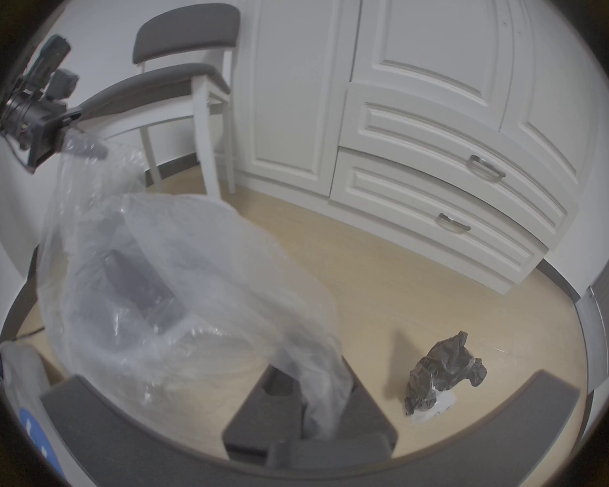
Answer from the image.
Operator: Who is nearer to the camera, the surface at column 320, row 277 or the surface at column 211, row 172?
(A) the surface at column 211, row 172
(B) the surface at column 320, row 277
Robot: A
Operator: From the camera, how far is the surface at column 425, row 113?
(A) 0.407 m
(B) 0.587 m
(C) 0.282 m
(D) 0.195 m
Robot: C
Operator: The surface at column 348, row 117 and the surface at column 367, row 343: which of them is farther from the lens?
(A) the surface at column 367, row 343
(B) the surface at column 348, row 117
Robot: B
